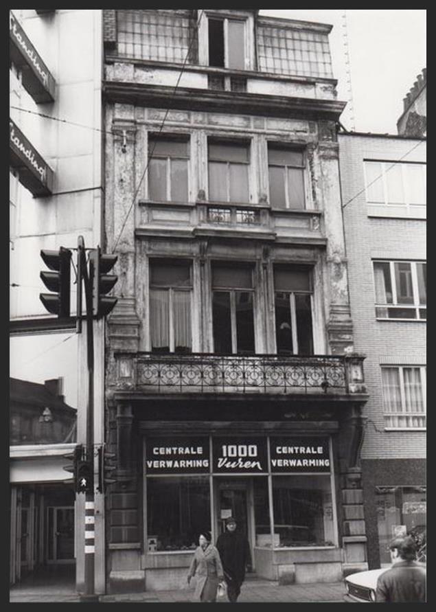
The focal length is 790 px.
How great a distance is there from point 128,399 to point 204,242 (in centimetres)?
466

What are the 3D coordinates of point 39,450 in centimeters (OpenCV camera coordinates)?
(-421, 341, 1872)

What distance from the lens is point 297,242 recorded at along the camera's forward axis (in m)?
20.9

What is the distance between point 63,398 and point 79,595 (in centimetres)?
451

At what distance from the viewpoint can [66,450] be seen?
18.7 m

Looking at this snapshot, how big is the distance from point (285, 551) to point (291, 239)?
25.8ft

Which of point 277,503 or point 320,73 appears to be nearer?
point 277,503

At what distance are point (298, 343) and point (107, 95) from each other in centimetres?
824

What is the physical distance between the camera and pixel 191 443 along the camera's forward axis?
62.8ft

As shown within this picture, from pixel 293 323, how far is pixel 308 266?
165 cm

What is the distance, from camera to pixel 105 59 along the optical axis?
69.9 feet

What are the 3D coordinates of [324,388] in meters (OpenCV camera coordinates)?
(2.62, 2.03, 19.55)

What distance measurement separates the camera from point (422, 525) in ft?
65.6

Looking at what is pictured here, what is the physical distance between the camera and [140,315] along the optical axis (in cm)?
1981

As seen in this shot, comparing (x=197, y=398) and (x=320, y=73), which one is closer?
(x=197, y=398)

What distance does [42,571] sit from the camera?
67.4 ft

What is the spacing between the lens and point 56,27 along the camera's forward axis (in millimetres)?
21766

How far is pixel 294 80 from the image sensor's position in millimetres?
22234

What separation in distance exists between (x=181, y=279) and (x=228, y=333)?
1.85 meters

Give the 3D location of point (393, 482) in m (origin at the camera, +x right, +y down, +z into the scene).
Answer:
(4.46, 4.47, 20.14)
